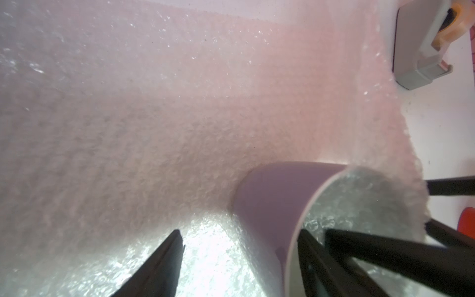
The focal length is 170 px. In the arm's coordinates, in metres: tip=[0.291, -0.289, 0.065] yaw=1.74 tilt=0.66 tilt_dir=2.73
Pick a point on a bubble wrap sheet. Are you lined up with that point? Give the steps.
Bubble wrap sheet: pixel (152, 97)
Spot straight below the gripper: (215, 214)
Gap right in the image ~ -0.050 m
Gap up in the image ~ 0.087 m
Image right, in the arm's axes = (cos(yaw), sin(yaw)) = (cos(1.74), sin(1.74)) = (-0.168, 0.986)
Image up, in the arm's axes = (-sin(yaw), cos(yaw)) = (-0.986, -0.168)
Move = gap right * image right + gap up * image up = -0.050 * (-0.168, 0.986) + 0.087 * (-0.986, -0.168) = (-0.077, -0.064) m
Goal = tip + move = (0.291, -0.289) + (-0.077, -0.064) = (0.214, -0.353) m
Length of the move = sqrt((-0.077)**2 + (-0.064)**2) = 0.100 m
Lined up (within 0.02 m)? 0.100 >= 0.02, so no
